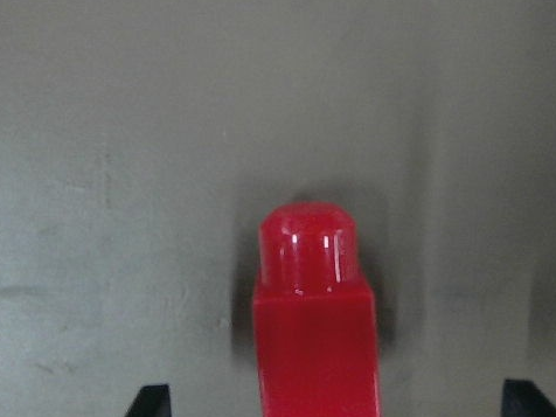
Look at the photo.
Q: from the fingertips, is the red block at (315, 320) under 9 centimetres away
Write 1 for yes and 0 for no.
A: 1
